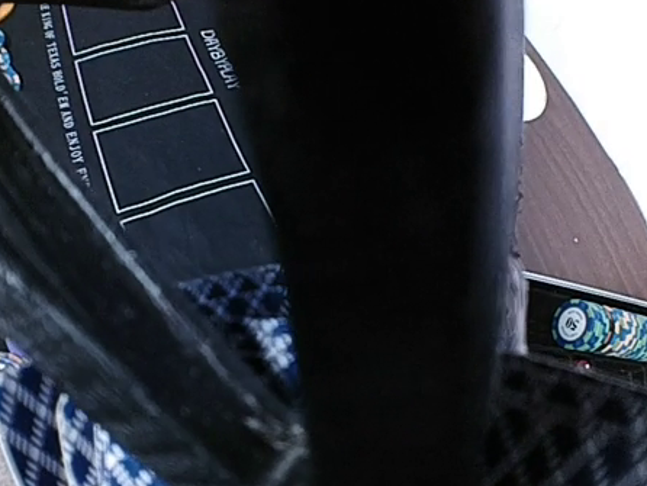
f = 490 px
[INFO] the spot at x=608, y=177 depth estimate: 47.5 cm
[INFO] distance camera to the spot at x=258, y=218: 32.4 cm
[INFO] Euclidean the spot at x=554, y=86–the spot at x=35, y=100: 52.5 cm
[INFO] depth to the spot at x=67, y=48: 34.3 cm
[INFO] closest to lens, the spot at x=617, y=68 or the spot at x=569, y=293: the spot at x=569, y=293
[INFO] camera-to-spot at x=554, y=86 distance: 51.1 cm
